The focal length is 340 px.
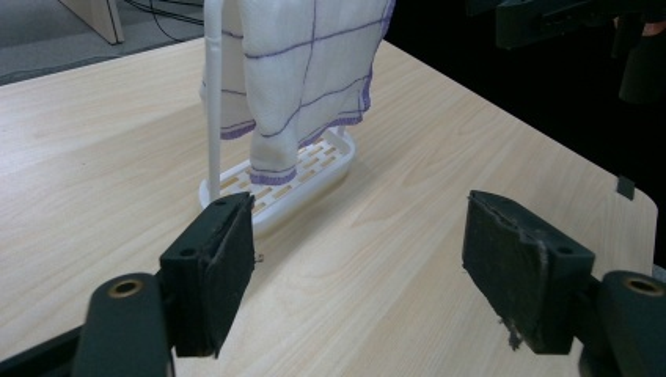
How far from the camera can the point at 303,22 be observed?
17.9 centimetres

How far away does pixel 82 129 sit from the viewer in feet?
1.031

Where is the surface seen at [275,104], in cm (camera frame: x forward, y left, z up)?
(18.4, 3.1, 4.6)

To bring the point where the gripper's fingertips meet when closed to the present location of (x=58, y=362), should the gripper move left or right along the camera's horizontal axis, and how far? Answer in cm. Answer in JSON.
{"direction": "left", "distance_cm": 5.7}

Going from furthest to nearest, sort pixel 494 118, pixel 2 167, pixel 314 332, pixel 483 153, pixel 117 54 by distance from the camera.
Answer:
pixel 117 54 → pixel 494 118 → pixel 483 153 → pixel 2 167 → pixel 314 332

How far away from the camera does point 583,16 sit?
0.568ft

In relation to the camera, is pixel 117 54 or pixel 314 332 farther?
pixel 117 54

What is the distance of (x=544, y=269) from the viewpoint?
2.62 inches

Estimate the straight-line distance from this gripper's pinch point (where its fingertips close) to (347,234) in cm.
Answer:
19.4

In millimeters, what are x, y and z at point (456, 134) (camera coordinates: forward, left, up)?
(449, -162, 72)

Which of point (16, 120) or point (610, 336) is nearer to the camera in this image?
point (610, 336)

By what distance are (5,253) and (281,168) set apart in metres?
0.198

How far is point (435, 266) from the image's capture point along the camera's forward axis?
0.997 feet

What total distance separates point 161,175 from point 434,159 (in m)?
0.291

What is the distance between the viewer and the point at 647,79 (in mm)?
242

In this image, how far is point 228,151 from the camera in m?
0.338

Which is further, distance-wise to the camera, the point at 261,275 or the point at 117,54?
the point at 117,54

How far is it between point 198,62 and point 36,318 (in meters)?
0.323

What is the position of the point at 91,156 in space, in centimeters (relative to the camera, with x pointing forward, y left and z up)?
(29.7, 21.2, 2.9)

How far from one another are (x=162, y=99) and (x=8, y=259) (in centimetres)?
20.3

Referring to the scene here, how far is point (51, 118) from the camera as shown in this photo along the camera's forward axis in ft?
1.030

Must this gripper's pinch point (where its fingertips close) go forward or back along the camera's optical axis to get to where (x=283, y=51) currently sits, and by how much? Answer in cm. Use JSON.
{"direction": "forward", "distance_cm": 6.0}

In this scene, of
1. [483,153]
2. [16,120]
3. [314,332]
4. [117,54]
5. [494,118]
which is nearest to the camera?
[314,332]

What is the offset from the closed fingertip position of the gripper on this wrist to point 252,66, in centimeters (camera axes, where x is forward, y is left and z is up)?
(5.4, 4.9, 6.8)

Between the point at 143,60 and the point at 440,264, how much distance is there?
0.403 meters

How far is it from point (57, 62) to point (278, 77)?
158.5 centimetres

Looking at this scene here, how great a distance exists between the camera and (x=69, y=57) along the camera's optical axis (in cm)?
133.5
